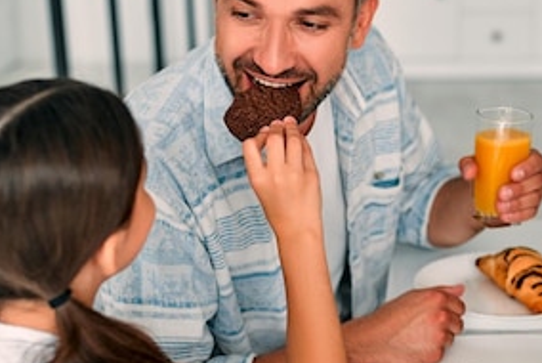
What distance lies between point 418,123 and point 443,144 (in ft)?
10.3

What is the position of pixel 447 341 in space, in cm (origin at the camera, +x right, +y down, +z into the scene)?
(21, 19, 140)

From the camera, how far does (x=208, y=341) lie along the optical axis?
59.5 inches

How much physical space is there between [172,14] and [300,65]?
161 inches

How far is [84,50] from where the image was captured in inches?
170

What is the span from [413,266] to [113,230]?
0.76m

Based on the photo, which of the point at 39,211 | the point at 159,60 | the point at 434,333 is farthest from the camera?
the point at 159,60

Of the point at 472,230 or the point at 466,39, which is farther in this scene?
the point at 466,39

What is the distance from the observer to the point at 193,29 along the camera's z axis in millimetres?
5917

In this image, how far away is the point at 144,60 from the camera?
5.11 meters

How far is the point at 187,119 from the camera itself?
5.23ft

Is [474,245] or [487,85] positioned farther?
[487,85]

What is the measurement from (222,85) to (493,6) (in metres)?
4.75

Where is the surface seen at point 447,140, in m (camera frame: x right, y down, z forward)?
(0.75, -0.18, 5.09)

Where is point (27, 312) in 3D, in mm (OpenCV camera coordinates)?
(-220, 119, 1111)

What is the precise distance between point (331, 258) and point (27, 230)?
2.63 feet

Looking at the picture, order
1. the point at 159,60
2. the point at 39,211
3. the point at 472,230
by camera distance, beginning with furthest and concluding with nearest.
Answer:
the point at 159,60, the point at 472,230, the point at 39,211

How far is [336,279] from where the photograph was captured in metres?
1.81

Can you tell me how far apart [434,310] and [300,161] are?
264mm

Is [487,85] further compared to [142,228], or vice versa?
[487,85]

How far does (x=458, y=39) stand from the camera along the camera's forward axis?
6.20 meters

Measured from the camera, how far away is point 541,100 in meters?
5.76

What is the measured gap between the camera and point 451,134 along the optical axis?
516cm
